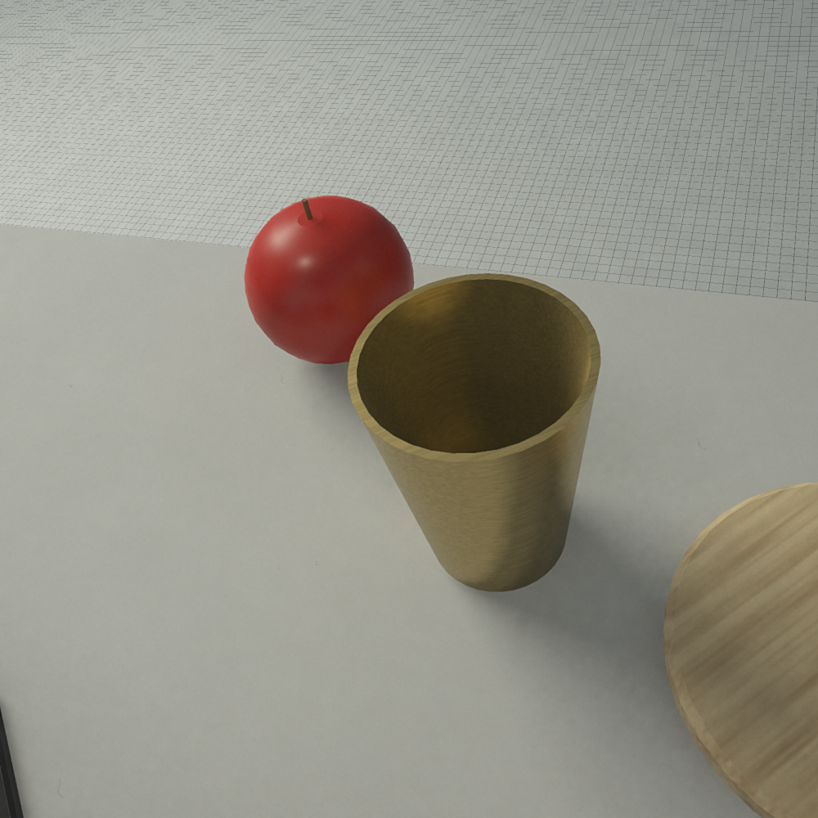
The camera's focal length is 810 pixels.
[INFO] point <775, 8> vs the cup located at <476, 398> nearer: the cup located at <476, 398>
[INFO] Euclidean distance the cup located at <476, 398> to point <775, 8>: 2340 mm
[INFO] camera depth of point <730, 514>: 313 mm
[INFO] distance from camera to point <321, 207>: 379 mm
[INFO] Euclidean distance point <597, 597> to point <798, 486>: 90 mm
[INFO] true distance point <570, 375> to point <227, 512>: 174 mm
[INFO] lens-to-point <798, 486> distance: 317 mm
